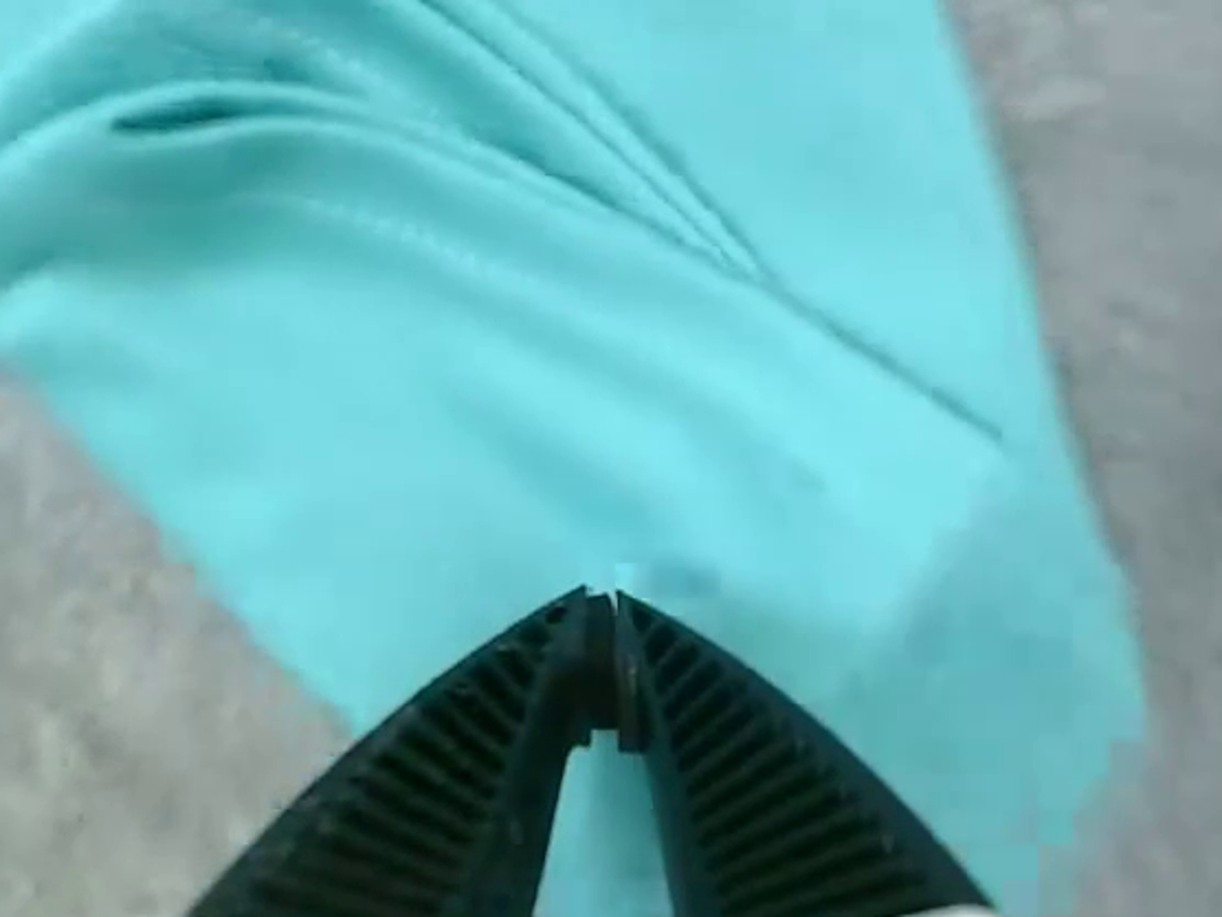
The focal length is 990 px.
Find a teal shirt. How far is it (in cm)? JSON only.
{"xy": [497, 333], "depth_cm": 14.2}
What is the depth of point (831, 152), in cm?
13.3
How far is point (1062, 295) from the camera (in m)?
0.142
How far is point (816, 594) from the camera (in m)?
0.160
